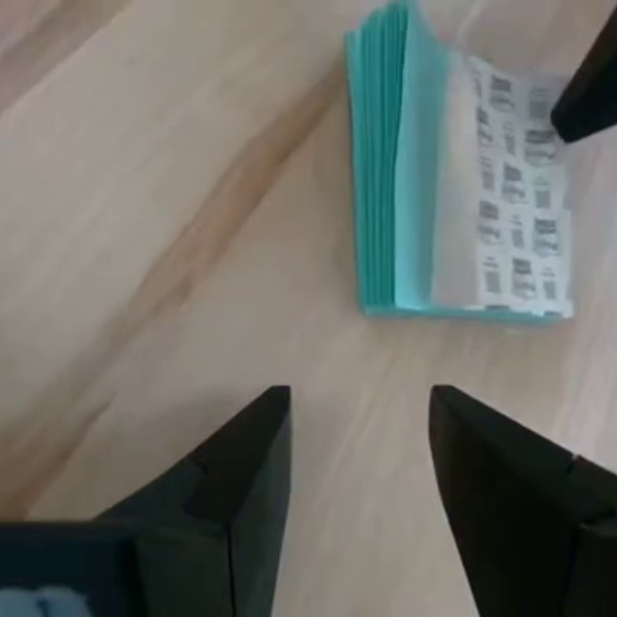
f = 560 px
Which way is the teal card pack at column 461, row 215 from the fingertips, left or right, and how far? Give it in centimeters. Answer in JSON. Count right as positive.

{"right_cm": 3.0}

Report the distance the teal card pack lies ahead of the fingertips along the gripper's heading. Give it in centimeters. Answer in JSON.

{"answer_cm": 4.9}

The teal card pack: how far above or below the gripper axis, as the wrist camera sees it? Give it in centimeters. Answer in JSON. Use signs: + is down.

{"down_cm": -2.8}

